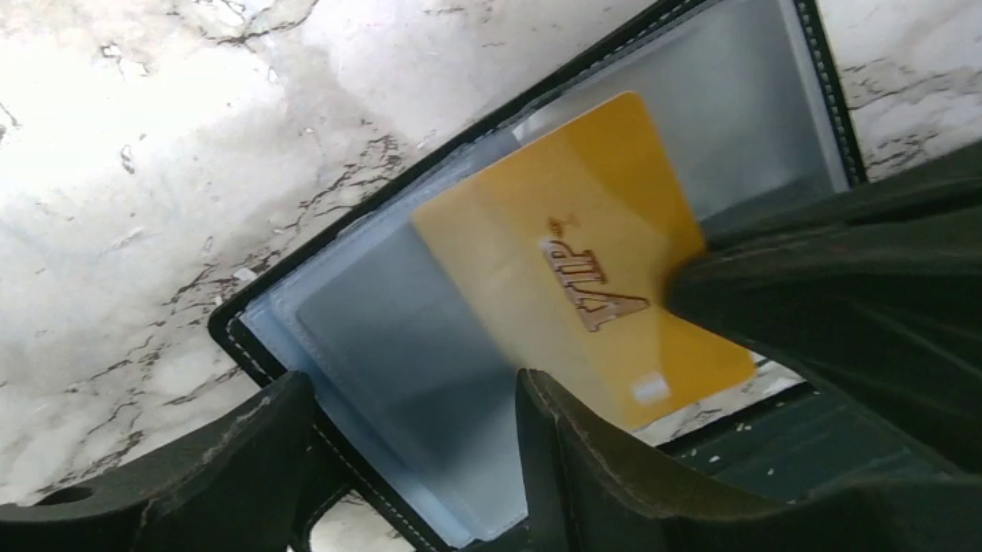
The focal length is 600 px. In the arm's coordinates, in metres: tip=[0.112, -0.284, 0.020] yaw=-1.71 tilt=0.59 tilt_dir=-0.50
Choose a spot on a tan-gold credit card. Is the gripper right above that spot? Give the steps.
Tan-gold credit card: at (561, 232)
Where the gripper would land: (411, 376)
Gap right in the picture ≈ 0.032 m
Gap up in the picture ≈ 0.039 m
Picture right, in the arm's axes = (cos(yaw), sin(yaw)) = (cos(-1.71), sin(-1.71)) = (-0.139, -0.990)
Picture up, in the arm's axes = (-sin(yaw), cos(yaw)) = (0.990, -0.139)
Move = gap right * picture right + gap up * picture up = 0.032 * (-0.139, -0.990) + 0.039 * (0.990, -0.139) = (0.034, -0.037) m
Goal = tip + move = (0.112, -0.284) + (0.034, -0.037) = (0.146, -0.321) m
Distance to move = sqrt(0.034^2 + (-0.037)^2) = 0.050 m
Lined up (within 0.02 m)? 0.050 >= 0.02, so no
